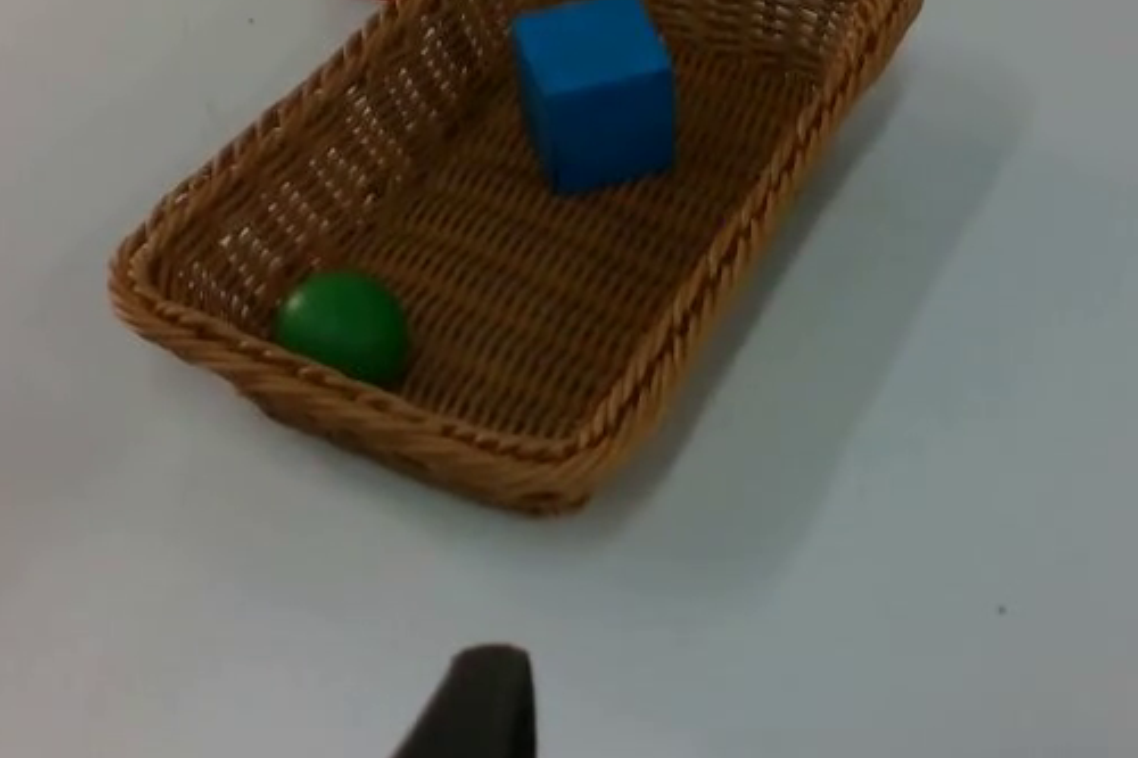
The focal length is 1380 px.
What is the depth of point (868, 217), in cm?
55.3
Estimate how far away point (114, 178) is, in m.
0.573
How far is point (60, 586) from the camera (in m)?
0.449
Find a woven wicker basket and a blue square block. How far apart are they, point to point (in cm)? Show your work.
Woven wicker basket: at (561, 315), depth ≈ 50.3 cm
Blue square block: at (595, 76), depth ≈ 50.6 cm
Difference in the image plane ≈ 8.8 cm
Depth difference = 50.6 - 50.3 = 0.3 cm
Total distance = sqrt(difference in the image plane^2 + depth difference^2) = sqrt(8.8^2 + 0.3^2) = 8.8 cm
